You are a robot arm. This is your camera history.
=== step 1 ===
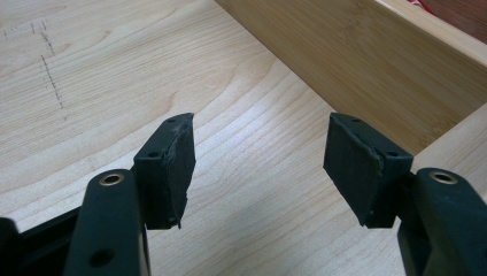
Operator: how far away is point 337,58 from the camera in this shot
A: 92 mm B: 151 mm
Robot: B: 151 mm
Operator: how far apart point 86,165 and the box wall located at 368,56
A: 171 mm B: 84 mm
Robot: A: 171 mm
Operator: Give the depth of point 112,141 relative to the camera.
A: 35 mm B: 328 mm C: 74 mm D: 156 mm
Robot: D: 156 mm
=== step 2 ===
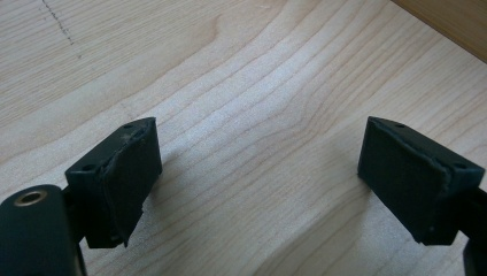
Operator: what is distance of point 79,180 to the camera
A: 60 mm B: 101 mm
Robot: A: 60 mm
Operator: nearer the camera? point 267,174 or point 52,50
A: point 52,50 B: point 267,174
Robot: B: point 267,174
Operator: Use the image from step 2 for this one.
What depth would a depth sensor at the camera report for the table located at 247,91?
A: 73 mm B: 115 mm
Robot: B: 115 mm
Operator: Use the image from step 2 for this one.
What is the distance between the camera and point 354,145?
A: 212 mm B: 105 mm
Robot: B: 105 mm
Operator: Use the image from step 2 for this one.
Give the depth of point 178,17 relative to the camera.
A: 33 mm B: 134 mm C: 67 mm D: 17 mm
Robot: B: 134 mm
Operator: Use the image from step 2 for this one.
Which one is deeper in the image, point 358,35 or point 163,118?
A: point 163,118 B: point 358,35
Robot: B: point 358,35
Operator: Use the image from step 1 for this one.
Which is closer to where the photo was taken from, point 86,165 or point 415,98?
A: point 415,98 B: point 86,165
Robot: A: point 415,98
